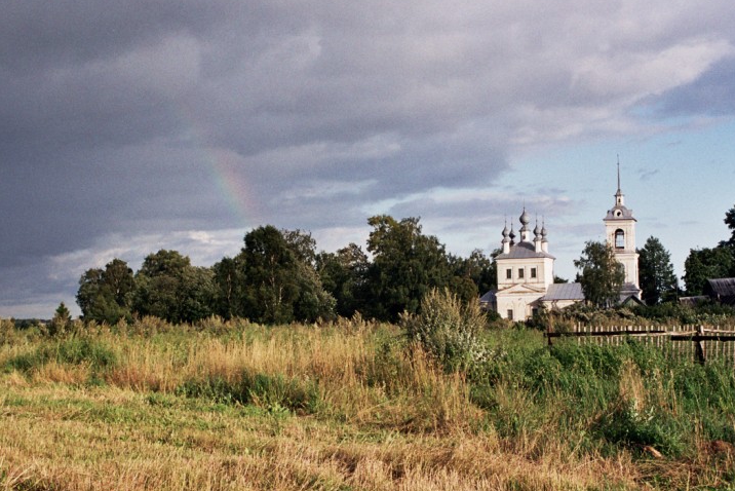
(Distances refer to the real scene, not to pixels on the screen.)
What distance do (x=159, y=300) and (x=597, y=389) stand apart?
196 ft

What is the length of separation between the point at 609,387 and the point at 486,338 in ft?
12.0

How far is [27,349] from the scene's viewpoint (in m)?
20.0

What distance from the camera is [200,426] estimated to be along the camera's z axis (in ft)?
34.3

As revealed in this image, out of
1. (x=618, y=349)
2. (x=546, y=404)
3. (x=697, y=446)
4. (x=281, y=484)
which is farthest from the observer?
(x=618, y=349)

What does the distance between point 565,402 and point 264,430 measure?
159 inches

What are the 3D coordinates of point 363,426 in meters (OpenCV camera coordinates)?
(-0.05, 2.33, 10.86)

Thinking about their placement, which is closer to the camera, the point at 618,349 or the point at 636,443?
the point at 636,443

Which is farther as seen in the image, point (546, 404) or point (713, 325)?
point (713, 325)

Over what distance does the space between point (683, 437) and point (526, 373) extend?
4.17 meters

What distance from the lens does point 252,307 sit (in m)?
48.3

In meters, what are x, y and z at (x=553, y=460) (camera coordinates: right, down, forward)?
(1.89, 2.18, 8.54)

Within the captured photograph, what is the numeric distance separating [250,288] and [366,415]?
124ft

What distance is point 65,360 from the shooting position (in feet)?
57.2

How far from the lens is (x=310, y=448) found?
8.80 meters

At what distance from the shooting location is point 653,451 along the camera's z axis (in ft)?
30.2

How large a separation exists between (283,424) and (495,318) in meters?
31.9

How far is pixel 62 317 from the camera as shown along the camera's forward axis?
25.7 m

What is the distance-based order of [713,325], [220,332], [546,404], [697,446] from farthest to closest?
1. [713,325]
2. [220,332]
3. [546,404]
4. [697,446]

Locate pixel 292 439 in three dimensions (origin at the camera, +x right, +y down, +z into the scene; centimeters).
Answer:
(-85, 218, 951)

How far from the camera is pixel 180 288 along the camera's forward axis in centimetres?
6394

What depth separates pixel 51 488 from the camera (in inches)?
266

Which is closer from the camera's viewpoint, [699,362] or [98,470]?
[98,470]
